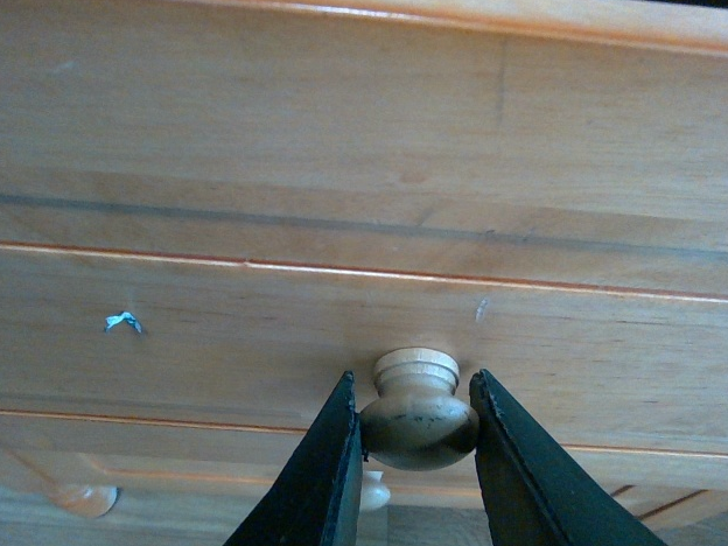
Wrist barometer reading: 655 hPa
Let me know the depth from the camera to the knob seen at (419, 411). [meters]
About 0.084 meters from the camera.
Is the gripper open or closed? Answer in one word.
Closed
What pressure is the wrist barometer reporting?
The wrist barometer is reporting 655 hPa.
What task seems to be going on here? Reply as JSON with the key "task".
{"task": "opening or closing a wooden drawer by its knob"}
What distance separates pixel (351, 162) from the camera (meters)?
I'd say 0.064 meters.
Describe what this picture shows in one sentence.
Two dark gripper fingers are holding a round wooden knob on the front of a piece of light brown wooden furniture with drawers.
